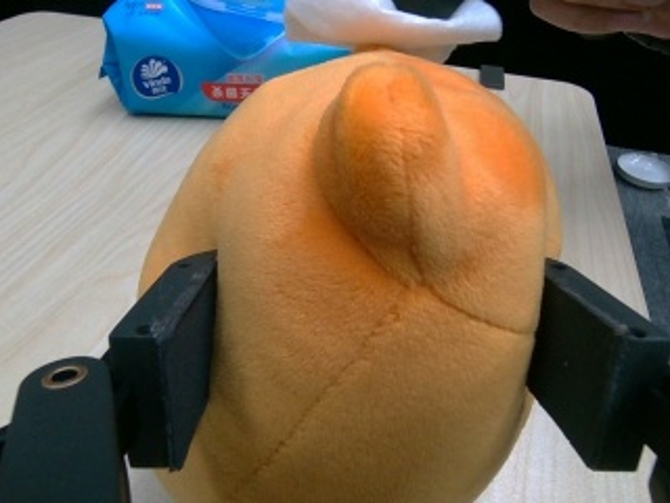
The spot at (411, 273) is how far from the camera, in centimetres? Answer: 6.9 cm
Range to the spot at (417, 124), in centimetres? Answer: 6.4 cm
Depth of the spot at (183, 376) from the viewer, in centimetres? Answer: 7.0 cm
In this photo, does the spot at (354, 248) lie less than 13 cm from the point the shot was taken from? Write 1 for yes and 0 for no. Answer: 1
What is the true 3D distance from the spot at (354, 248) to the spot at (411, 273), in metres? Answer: 0.009 m
